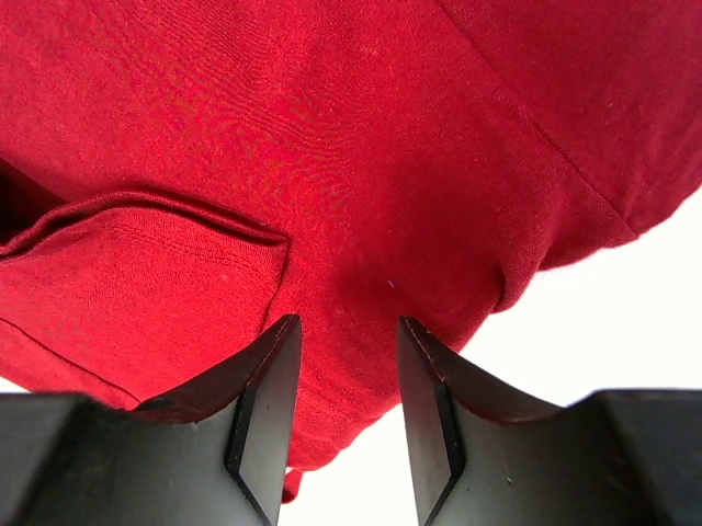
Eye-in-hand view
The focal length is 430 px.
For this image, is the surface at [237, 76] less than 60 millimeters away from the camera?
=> No.
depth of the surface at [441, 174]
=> The surface at [441, 174] sits about 129 millimeters away.
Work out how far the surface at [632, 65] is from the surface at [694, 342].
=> roughly 111 millimeters
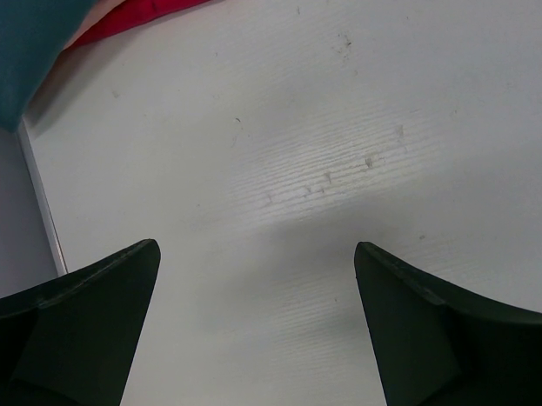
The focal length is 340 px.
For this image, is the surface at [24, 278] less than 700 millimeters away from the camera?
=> Yes.
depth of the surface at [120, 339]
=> The surface at [120, 339] sits about 112 millimeters away.
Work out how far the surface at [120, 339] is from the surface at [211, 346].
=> roughly 174 millimeters
